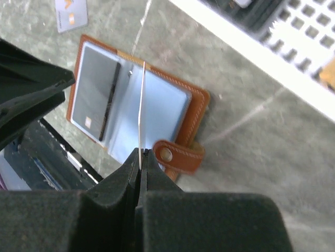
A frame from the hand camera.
Operator: what is distance of the open holder at (164, 102) to the camera
[A] 18.4 centimetres
[B] 66.2 centimetres
[C] 34.9 centimetres
Robot: [A]
Operator: what is distance of the spot at (156, 134) to the camera
[A] 35.2 centimetres
[B] 19.2 centimetres
Robot: [B]
Operator: what is distance of the spot at (11, 16) to the camera
[A] 22.2 centimetres
[B] 31.2 centimetres
Robot: [B]
Operator: what is distance of the spot at (68, 127) to the camera
[A] 28.0 centimetres
[B] 51.8 centimetres
[C] 15.2 centimetres
[D] 8.2 centimetres
Robot: [A]
Operator: what is distance of the spot at (233, 118) to the camera
[A] 17.0 centimetres
[B] 24.8 centimetres
Robot: [A]
